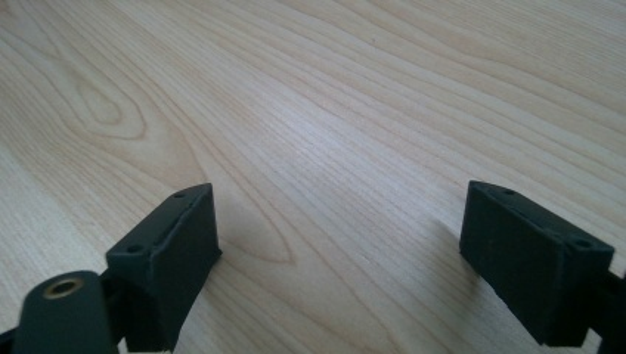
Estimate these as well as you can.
pixel (x=182, y=254) range from camera	6.9 cm
Euclidean pixel (x=589, y=226)–pixel (x=365, y=276)	8.0 cm
estimated depth of pixel (x=186, y=155)	12.2 cm
pixel (x=589, y=226) z-depth	10.9 cm
